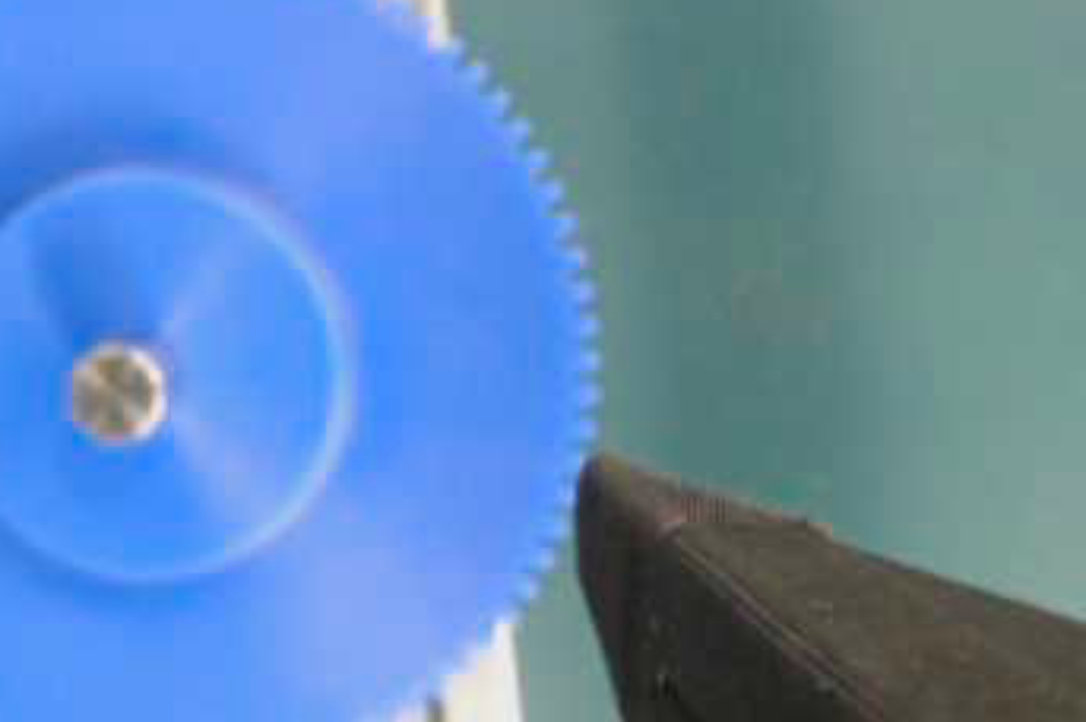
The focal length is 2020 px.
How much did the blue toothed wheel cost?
I can't tell its price from a photo.
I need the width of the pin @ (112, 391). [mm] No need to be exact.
That'd be about 11 mm.
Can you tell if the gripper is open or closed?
No, only one finger is visible
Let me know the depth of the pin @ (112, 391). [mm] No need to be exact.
I'd estimate 243 mm.
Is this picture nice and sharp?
No, it looks blurry and pixelated, with soft edges throughout.
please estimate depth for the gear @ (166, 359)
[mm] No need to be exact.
Looks like 254 mm.
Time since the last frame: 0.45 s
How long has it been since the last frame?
It has been 0.45 s since the last frame.
